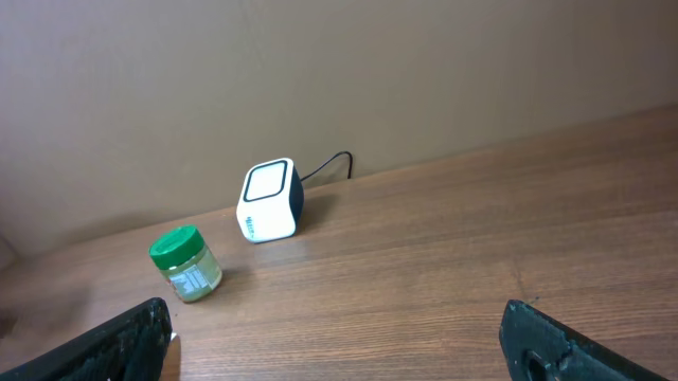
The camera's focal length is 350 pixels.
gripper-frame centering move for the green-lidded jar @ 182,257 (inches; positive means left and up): +8, -7
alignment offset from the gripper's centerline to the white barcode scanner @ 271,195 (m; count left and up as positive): +0.10, -0.15
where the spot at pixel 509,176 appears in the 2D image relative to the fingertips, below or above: above
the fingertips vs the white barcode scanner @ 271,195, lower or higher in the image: lower
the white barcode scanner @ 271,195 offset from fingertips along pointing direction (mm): 400
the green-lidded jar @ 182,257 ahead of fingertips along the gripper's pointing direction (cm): 28
